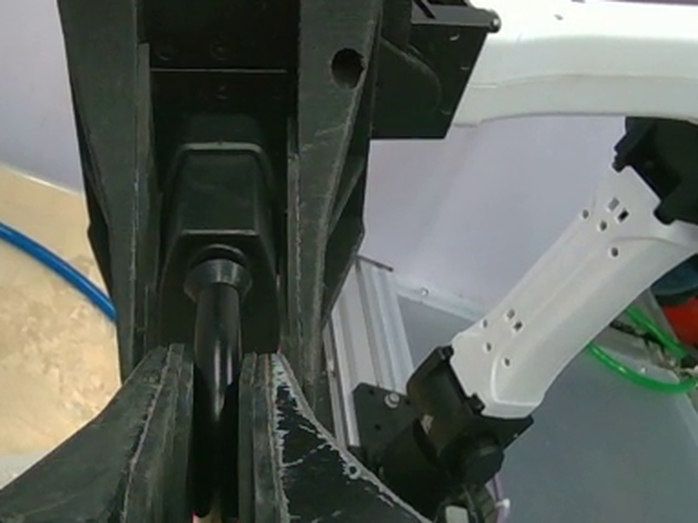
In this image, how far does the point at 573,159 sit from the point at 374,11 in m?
0.712

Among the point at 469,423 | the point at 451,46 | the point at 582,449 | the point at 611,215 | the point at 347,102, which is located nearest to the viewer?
the point at 347,102

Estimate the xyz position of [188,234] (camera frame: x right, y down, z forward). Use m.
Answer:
(-0.033, -0.006, 0.158)

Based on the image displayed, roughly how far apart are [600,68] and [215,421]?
300 millimetres

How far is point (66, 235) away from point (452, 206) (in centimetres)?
41.9

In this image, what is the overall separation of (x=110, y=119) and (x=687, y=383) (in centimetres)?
105.5

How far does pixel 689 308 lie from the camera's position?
292.2 cm

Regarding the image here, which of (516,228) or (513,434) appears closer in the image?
(513,434)

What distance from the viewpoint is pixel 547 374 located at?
1.896 feet

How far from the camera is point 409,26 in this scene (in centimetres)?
30.6

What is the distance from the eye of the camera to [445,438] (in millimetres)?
613

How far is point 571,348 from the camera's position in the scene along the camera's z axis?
1.850 feet

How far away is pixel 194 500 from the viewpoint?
12.3 centimetres

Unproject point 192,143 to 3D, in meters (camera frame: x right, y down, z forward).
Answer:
(-0.037, -0.028, 0.182)

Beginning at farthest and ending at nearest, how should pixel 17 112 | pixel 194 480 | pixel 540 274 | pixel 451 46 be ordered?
pixel 17 112
pixel 540 274
pixel 451 46
pixel 194 480

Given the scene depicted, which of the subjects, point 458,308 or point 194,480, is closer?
point 194,480

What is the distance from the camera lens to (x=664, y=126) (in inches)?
18.69

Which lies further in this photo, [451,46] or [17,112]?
[17,112]

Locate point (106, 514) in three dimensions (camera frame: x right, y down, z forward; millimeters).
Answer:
(-22, 23, 71)

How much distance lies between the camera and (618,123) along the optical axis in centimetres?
83.9

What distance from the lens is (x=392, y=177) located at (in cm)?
85.0

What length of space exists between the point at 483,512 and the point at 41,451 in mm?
385

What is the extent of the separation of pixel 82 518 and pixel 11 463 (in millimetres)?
482
